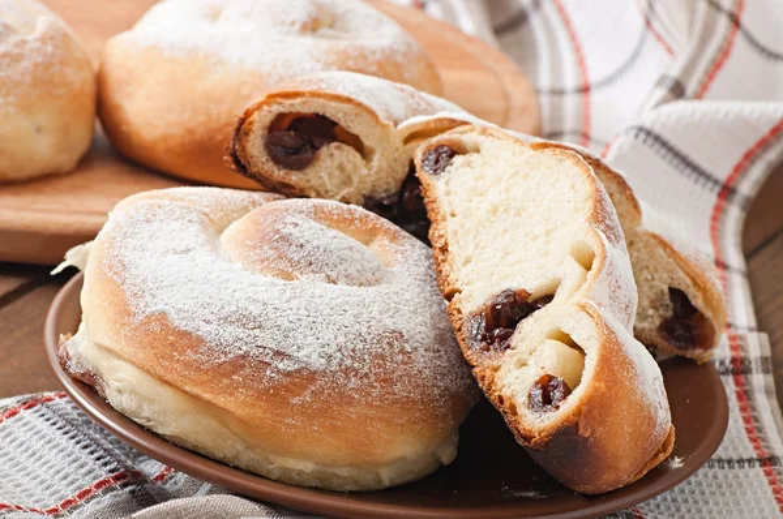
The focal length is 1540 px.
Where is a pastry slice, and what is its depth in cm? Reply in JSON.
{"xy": [544, 305], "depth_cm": 41.6}
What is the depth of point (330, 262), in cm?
43.7
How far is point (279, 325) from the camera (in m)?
0.41
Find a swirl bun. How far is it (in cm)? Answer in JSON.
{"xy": [273, 337], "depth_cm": 40.5}
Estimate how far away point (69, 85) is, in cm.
58.1
